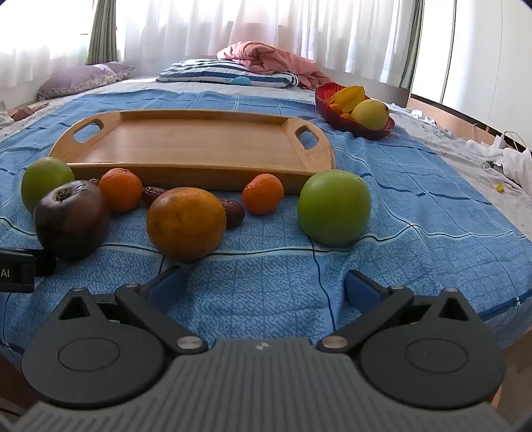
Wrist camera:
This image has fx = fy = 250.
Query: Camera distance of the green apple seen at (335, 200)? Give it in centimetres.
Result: 17.0 centimetres
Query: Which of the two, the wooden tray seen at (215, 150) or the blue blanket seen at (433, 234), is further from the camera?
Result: the wooden tray
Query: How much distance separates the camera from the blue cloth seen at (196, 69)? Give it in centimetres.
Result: 106.4 centimetres
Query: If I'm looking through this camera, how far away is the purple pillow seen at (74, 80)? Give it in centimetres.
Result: 91.1 centimetres
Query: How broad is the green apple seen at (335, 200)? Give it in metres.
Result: 0.055 metres
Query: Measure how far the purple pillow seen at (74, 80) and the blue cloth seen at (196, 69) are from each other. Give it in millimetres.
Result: 705 millimetres
